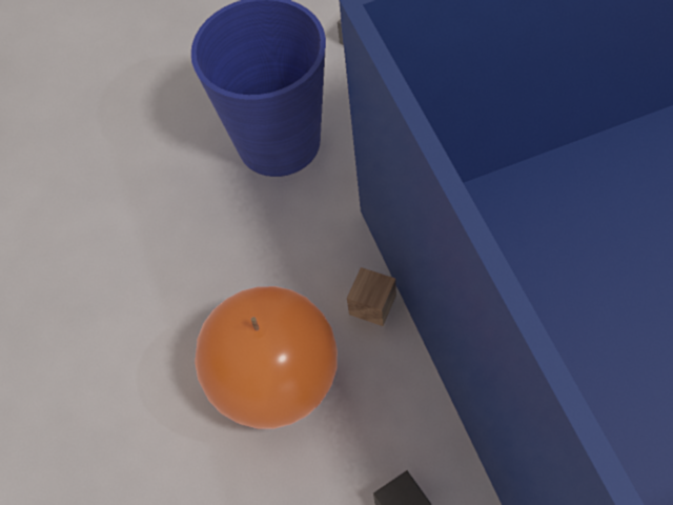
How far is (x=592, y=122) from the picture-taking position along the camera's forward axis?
54.3cm

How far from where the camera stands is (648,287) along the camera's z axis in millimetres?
502

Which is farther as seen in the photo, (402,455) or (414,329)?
(414,329)

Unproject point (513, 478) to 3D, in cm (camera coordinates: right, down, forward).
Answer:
(7.8, 9.9, 40.5)

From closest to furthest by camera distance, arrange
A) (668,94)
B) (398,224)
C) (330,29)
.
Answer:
(398,224) < (668,94) < (330,29)

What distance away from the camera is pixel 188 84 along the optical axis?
60.3 cm

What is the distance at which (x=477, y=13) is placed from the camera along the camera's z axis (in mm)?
426

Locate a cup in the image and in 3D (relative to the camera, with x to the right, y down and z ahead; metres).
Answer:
(260, 64), at (-0.045, -0.112, 0.552)

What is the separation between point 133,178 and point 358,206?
141 millimetres

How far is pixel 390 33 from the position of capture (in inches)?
16.36

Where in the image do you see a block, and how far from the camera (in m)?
(371,296), 0.493 m

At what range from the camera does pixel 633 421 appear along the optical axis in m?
0.465

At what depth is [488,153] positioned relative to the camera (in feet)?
1.733

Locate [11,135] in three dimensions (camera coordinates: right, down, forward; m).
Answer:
(-0.209, -0.075, 0.594)

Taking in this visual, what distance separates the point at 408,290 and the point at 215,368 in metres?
0.112

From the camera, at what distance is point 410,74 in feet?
1.458

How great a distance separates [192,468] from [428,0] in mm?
258

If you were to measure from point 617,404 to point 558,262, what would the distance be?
3.38 inches

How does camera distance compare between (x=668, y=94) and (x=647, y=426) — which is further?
(x=668, y=94)
